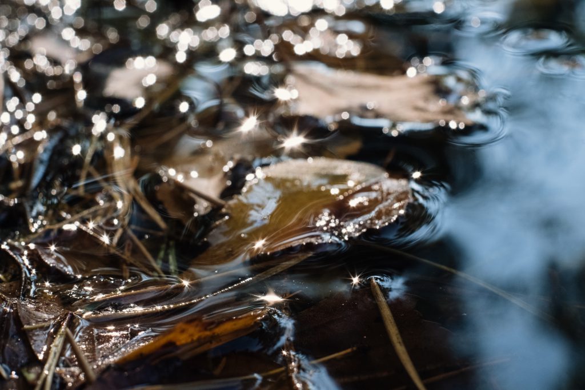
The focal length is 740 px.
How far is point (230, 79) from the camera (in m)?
0.285
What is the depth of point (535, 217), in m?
0.214
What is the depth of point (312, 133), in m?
0.253
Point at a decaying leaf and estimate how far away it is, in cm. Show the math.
Position in the image: (306, 207)
Edge pixels: (209, 235), (406, 180)
Size in pixels = sqrt((406 - 209)^2 + (235 - 180)^2) = 205 px
True size ≈ 5.9 cm
Distance = focal length * true size / size in pixels = 740 * 5.9 / 205 = 21.3 cm
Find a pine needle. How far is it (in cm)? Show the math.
Position in the image: (468, 278)
Edge pixels: (360, 241), (551, 317)
Size in pixels = sqrt((551 - 360)^2 + (317 - 241)^2) = 206 px
True size ≈ 5.4 cm
Distance = focal length * true size / size in pixels = 740 * 5.4 / 206 = 19.4 cm
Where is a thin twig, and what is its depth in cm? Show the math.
Position in the image: (197, 299)
Edge pixels: (87, 318), (311, 253)
Size in pixels = sqrt((311 - 87)^2 + (318 - 253)^2) = 233 px
True size ≈ 6.0 cm
Distance = focal length * true size / size in pixels = 740 * 6.0 / 233 = 19.1 cm
